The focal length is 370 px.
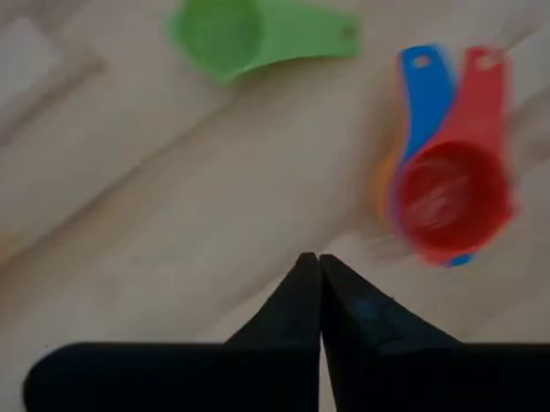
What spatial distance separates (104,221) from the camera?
29.7cm

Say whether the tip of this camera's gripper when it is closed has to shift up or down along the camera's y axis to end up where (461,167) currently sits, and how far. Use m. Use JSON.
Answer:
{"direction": "up", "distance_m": 0.047}

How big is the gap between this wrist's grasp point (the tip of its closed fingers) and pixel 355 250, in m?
0.202

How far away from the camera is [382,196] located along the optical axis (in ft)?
0.966

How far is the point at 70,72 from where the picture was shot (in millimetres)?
279

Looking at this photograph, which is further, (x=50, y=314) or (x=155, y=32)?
(x=50, y=314)

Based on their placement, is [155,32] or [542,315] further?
[542,315]

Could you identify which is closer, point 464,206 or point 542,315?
point 464,206

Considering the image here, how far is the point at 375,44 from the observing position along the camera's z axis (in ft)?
0.915

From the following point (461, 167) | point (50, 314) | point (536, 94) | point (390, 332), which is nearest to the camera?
point (390, 332)

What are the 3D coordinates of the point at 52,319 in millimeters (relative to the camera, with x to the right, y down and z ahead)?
(-183, 94, 309)

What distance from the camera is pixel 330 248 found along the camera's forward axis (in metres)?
0.303

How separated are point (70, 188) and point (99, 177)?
0.024 metres

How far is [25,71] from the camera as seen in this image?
279mm

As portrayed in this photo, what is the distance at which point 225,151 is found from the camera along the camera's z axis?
290mm

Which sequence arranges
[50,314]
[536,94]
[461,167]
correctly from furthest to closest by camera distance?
[50,314] > [536,94] > [461,167]

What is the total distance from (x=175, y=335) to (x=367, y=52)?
27.5 cm

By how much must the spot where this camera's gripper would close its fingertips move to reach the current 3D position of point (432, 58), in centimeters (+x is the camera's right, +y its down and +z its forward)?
(8.8, -11.6, 12.8)

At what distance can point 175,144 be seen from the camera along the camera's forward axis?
288mm

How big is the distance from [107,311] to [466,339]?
12.16 inches

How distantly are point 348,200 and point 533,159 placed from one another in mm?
156

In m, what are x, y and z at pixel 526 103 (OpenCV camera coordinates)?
(0.201, -0.082, 0.287)

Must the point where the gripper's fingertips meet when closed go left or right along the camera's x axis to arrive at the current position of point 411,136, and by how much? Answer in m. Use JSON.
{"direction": "right", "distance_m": 0.072}

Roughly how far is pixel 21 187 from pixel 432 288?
0.341 metres

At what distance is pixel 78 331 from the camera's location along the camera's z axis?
0.311 meters

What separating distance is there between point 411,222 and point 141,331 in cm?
23.4

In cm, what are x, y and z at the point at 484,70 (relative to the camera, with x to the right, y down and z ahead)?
(13.6, -8.8, 23.5)
